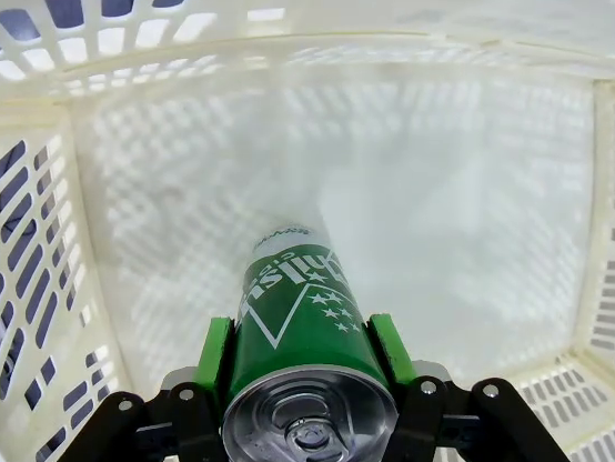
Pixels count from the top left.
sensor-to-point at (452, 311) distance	10.3 inches
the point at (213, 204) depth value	8.5 inches
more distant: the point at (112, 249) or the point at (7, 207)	the point at (112, 249)
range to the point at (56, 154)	6.8 inches
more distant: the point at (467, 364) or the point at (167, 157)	the point at (467, 364)
